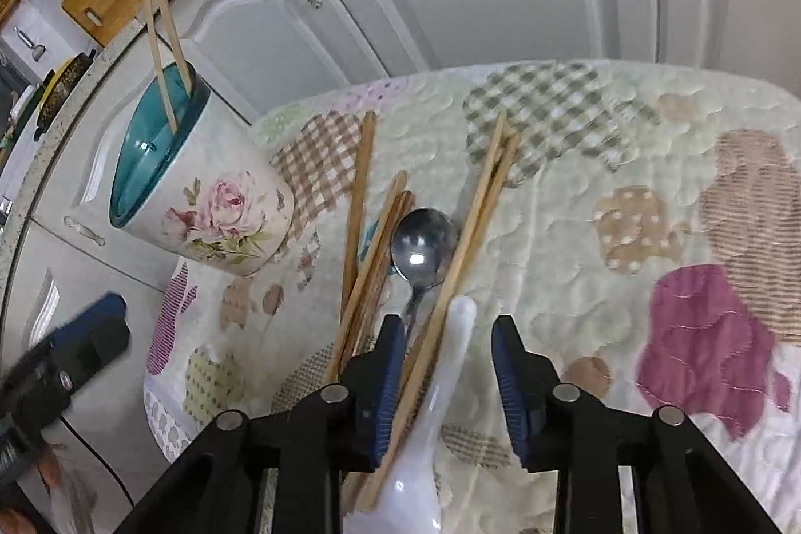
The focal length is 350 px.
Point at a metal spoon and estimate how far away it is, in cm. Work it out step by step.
Position in the image: (425, 237)
Edges: (392, 258), (443, 278)
Size in pixels = sqrt((443 - 392)**2 + (278 - 258)**2) = 55 px
Actual size ~ 2.9 cm
Depth = focal length * actual size / size in pixels = 350 * 2.9 / 55 = 18.5 cm
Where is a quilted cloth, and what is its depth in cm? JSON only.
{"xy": [676, 242], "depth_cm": 14.7}
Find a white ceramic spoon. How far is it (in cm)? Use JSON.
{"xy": [406, 522], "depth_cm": 12.7}
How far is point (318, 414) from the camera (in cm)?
6.9
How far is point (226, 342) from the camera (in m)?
0.227
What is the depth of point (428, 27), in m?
0.460
